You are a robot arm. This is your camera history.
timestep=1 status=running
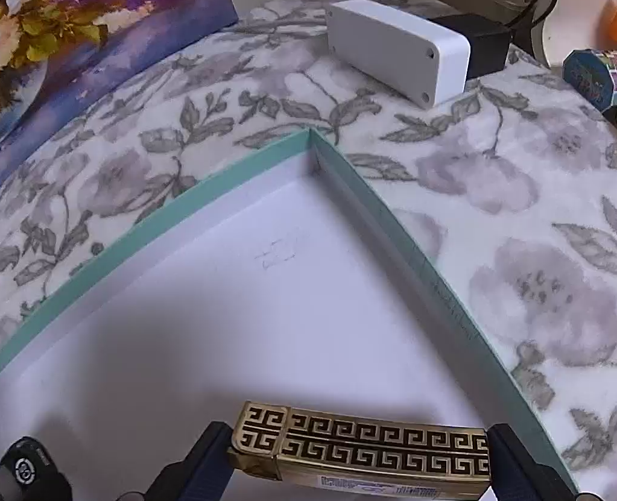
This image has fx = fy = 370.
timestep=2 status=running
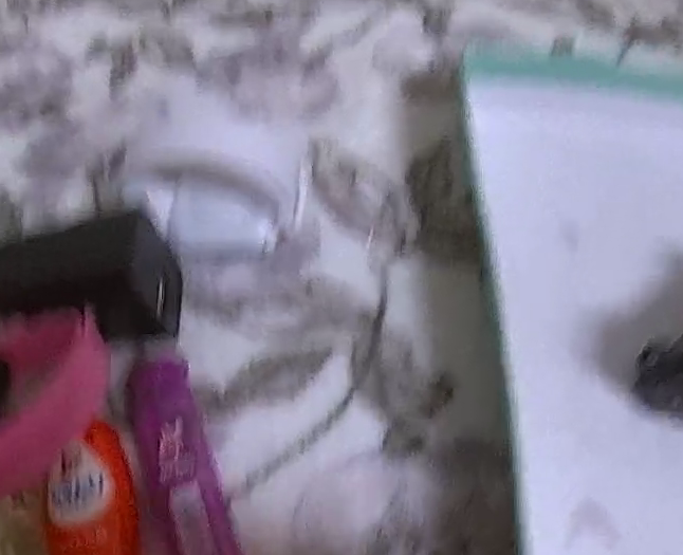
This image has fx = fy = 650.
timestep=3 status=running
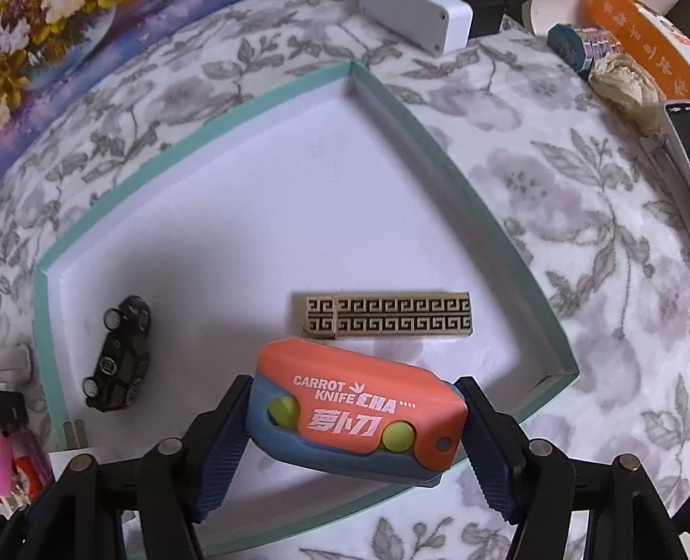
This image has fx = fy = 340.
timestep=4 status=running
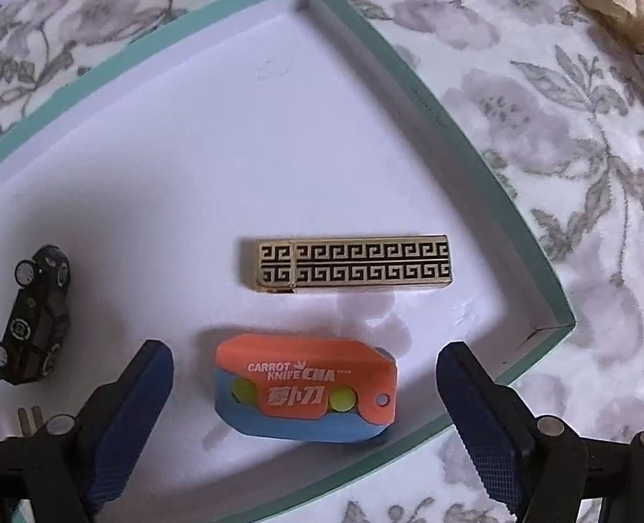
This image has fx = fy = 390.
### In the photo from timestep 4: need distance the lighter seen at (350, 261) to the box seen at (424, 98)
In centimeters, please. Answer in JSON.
{"estimate_cm": 8.1}

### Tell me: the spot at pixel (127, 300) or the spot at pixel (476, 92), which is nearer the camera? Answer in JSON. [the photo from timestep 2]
{"estimate": "spot at pixel (127, 300)"}

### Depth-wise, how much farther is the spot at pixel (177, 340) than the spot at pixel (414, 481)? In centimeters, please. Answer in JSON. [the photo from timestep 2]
{"estimate_cm": 2.8}

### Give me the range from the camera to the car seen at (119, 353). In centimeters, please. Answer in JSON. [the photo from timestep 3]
{"estimate_cm": 15.0}

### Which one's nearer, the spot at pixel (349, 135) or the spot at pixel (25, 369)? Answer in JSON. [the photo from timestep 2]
{"estimate": "spot at pixel (25, 369)"}

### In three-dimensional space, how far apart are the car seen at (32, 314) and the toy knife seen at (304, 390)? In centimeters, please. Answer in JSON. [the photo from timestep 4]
{"estimate_cm": 12.6}

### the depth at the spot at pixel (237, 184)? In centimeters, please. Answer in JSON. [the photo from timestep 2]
{"estimate_cm": 21.9}

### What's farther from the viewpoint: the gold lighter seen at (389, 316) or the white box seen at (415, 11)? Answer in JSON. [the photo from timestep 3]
{"estimate": "white box"}

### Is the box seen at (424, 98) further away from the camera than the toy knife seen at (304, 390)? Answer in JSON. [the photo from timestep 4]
{"estimate": true}

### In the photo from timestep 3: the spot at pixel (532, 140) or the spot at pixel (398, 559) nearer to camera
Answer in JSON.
{"estimate": "spot at pixel (398, 559)"}

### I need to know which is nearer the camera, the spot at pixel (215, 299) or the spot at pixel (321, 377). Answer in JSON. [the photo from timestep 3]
{"estimate": "spot at pixel (321, 377)"}

